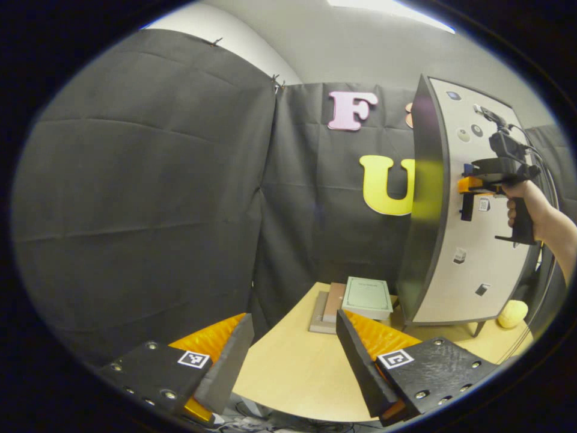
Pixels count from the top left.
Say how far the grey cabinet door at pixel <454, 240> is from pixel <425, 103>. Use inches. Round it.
21 inches
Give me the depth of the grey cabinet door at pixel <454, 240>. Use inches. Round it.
14 inches
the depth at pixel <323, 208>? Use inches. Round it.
41 inches
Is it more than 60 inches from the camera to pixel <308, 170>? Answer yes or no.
no
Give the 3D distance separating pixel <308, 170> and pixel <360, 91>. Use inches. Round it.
31 inches
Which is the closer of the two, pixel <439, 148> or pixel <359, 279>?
pixel <439, 148>
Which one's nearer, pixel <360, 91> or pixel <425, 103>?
pixel <425, 103>
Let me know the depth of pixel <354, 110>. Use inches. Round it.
39 inches
